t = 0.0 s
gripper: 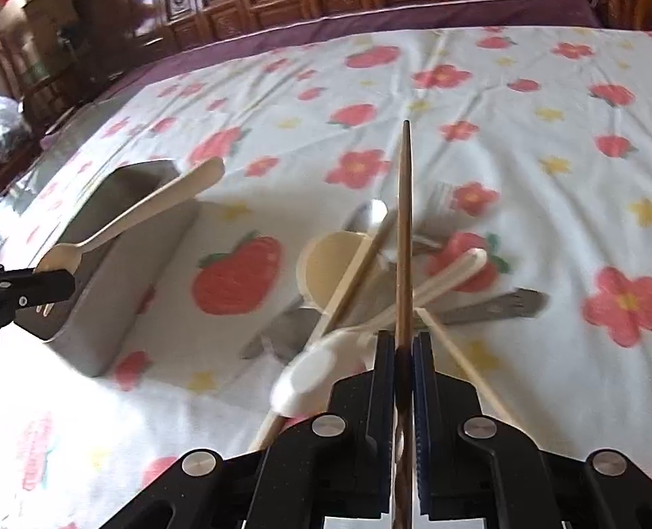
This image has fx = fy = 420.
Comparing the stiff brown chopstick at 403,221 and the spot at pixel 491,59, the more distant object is the spot at pixel 491,59.
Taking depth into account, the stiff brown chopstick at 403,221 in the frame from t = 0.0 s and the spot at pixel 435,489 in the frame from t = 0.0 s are 11 centimeters apart.
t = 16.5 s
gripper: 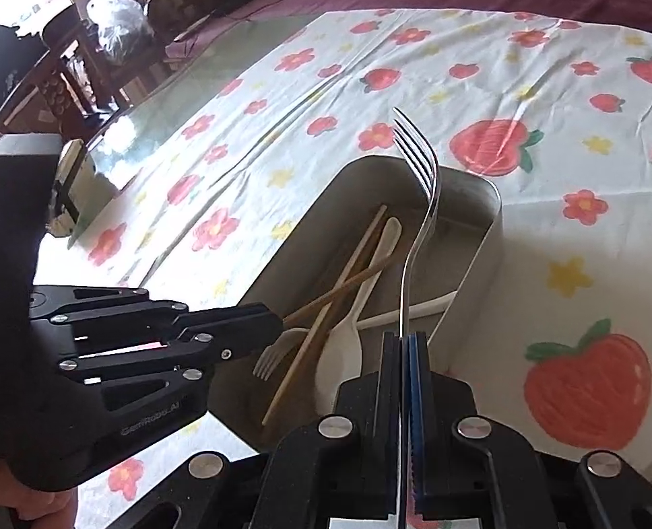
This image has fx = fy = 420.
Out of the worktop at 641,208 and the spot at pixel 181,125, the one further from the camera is the spot at pixel 181,125.
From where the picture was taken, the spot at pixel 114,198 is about 54 centimeters away.
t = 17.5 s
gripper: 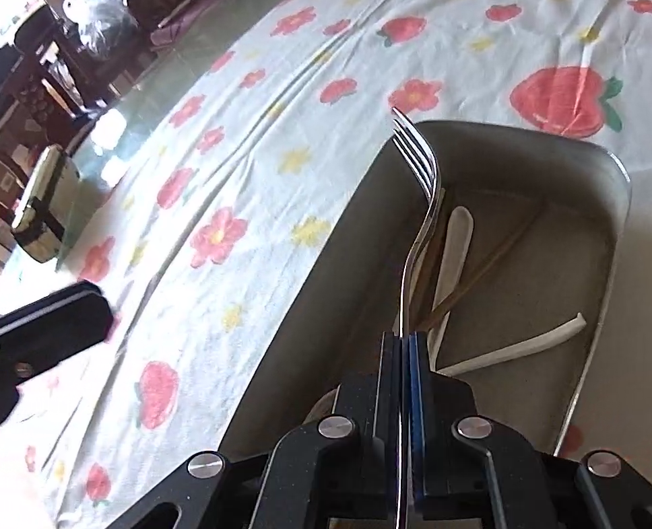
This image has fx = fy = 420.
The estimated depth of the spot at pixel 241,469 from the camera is 8 centimeters.
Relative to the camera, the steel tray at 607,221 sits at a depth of 17 centimeters.
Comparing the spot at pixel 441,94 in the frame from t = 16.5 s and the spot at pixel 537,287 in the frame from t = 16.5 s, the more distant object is the spot at pixel 441,94 in the frame from t = 16.5 s.
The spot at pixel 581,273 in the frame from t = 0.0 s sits 22 centimeters from the camera.
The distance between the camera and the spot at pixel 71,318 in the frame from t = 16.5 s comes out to 16 centimeters.
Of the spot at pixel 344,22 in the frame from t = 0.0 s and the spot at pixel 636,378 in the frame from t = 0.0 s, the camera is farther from the spot at pixel 344,22 in the frame from t = 0.0 s.
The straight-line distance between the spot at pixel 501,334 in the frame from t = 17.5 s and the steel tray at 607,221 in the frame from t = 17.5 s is 8 centimeters.
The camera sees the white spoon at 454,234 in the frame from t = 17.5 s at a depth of 21 centimeters.
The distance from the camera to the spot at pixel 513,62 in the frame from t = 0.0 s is 41 centimeters.
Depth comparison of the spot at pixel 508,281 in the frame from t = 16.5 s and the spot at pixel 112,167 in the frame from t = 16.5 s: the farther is the spot at pixel 112,167 in the frame from t = 16.5 s.
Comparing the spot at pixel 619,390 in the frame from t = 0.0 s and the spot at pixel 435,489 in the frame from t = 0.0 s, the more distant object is the spot at pixel 619,390 in the frame from t = 0.0 s.
